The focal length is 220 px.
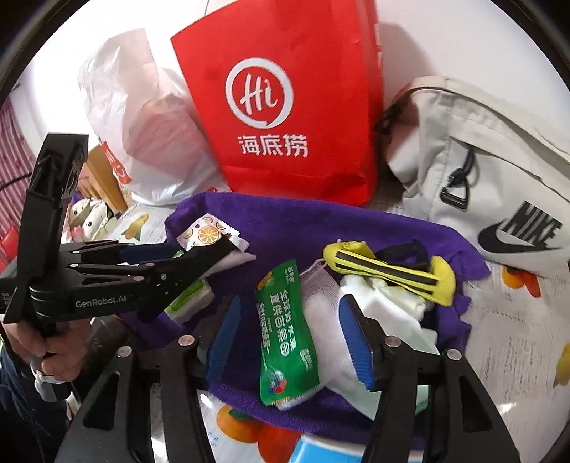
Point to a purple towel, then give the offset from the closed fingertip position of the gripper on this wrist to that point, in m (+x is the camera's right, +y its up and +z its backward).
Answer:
(296, 228), offset (0.007, 0.053, -0.127)

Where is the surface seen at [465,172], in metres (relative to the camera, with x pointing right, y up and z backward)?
(0.168, 0.067, -0.152)

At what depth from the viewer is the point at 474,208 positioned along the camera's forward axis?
0.515 ft

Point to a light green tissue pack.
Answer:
(189, 303)

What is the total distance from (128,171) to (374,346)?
378 millimetres

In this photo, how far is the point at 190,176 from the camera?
31.7 centimetres

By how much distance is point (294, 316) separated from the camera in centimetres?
15.9

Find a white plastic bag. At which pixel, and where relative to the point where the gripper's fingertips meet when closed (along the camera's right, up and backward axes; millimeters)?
[150, 135], offset (-205, 192, -116)

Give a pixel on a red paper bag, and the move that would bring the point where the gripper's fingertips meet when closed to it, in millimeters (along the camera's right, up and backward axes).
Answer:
(296, 107), offset (5, 170, -59)

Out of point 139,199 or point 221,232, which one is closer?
point 221,232

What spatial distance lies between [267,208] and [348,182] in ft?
0.33

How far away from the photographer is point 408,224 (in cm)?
20.3

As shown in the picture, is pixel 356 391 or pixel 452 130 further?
pixel 452 130

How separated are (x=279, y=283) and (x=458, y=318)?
0.515 ft

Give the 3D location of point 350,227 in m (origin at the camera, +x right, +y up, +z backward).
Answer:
(0.066, 0.017, -0.232)

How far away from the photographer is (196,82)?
0.20 meters

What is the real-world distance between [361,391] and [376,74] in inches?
10.97

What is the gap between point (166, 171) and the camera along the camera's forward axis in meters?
0.29

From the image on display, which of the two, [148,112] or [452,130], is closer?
[452,130]

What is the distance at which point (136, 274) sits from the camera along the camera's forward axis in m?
0.12

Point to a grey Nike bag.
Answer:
[499, 178]

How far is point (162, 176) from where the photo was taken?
29.2 centimetres

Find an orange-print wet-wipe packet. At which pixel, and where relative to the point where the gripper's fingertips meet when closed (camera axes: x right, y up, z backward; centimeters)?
(210, 233), offset (-10.3, 4.8, -14.3)
